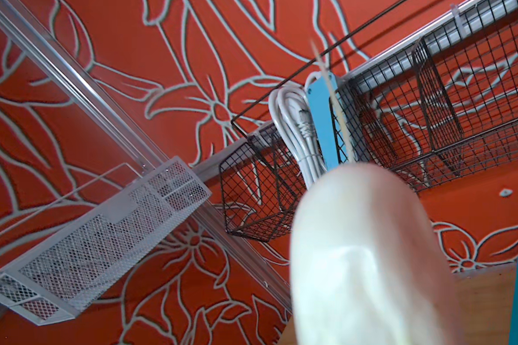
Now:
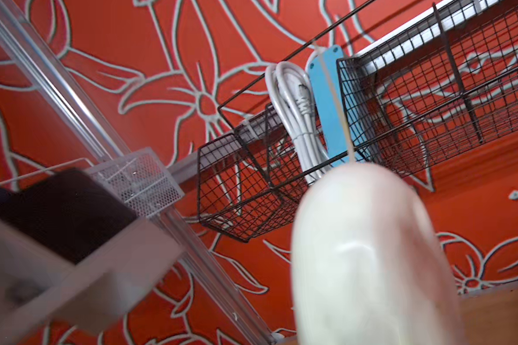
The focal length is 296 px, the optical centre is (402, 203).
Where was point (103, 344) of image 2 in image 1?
[165, 314]
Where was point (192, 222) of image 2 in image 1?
[221, 208]
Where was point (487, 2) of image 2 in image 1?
[471, 28]
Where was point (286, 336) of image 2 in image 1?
hidden
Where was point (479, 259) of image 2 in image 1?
[473, 245]
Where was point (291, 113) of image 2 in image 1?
[294, 136]
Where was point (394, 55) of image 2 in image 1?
[385, 76]
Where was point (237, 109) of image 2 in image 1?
[248, 116]
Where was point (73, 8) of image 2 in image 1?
[91, 27]
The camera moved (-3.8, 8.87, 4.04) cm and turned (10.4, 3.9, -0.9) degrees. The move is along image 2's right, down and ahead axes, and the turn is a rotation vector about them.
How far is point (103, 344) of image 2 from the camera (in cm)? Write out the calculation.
Match in image 1: (165, 314)
Lens distortion: small, but non-square pixels can throw off triangulation
Depth by eye ~ 47.1 cm
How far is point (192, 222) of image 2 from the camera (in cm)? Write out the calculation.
Match in image 1: (221, 208)
Lens distortion: small
Without the rotation = (221, 208) rotated by (-10.4, -3.9, 0.9) degrees = (188, 261)
Shift in y = 261 - 222 = 39 px
Pixels from centre = 261 - 203 = 58 px
Depth = (focal length * move down - pixels from centre * move ahead) / shift = (296 * 8.87 - 58 * 4.04) / 39 = (2625.52 - 234.32) / 39 = 2391.2 / 39 = 61.3 cm
